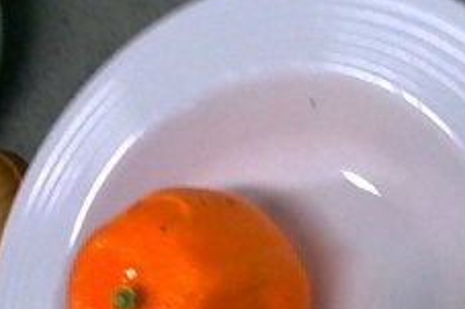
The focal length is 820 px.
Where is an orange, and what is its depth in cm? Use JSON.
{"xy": [191, 291], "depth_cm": 21.8}
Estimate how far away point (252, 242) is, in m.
0.236
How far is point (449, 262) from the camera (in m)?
0.234
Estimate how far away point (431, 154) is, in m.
0.235
